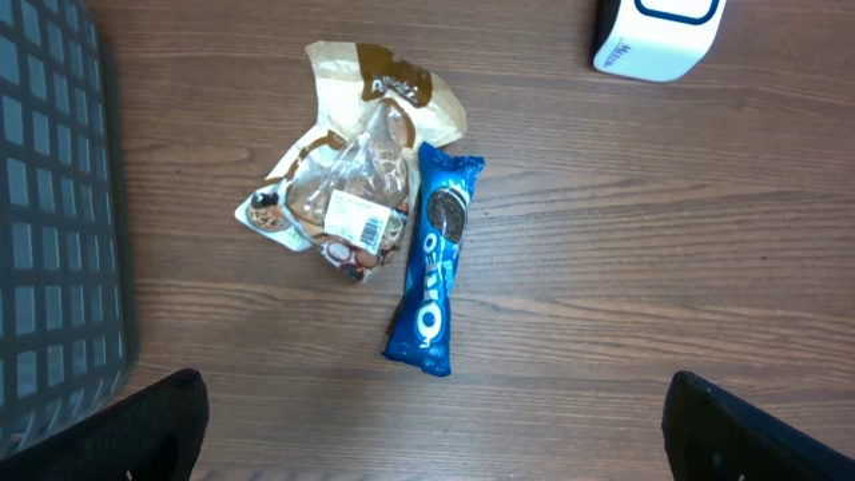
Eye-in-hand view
Rotate the picture 90 degrees clockwise: which edge, top or bottom, is the white scanner now closer to?
A: top B: bottom
Answer:
B
Would pushing the white scanner toward the gripper mean moving it leftward in the camera's view?
A: yes B: no
Answer:
A
In pixel coordinates with the origin at the top-left and y increasing downward, which has the larger y value: the white scanner or the blue Oreo pack?
A: the white scanner B: the blue Oreo pack
Answer:
B
